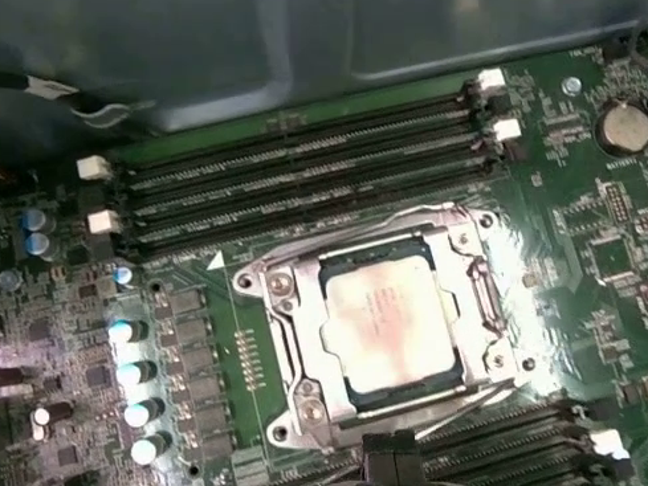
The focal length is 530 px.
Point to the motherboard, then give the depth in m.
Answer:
(627, 260), 0.198 m

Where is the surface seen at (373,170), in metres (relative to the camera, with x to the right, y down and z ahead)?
(0.019, -0.028, 0.201)

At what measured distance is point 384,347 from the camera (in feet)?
0.605

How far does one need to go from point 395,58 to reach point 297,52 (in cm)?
4.0

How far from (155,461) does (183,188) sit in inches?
3.85

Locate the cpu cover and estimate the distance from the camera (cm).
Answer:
(306,358), 18.6 cm

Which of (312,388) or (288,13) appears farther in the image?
(312,388)

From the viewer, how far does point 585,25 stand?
0.202 meters

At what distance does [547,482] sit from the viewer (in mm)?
180

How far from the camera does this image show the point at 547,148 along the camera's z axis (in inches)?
8.13

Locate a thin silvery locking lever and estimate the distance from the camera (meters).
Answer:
[337, 235], 0.197 meters

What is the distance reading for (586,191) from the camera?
203mm

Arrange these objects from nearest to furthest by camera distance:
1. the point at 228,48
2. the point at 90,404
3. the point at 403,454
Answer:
the point at 403,454 → the point at 228,48 → the point at 90,404

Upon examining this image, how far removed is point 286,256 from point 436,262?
5.5 cm

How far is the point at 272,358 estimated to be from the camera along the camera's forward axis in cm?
19.2

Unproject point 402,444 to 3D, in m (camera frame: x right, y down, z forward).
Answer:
(0.022, 0.055, 0.142)

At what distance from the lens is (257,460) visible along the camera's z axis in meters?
0.185

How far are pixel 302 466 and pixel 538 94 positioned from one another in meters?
0.171

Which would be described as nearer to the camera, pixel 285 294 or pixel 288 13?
pixel 288 13

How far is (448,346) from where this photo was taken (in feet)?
0.607
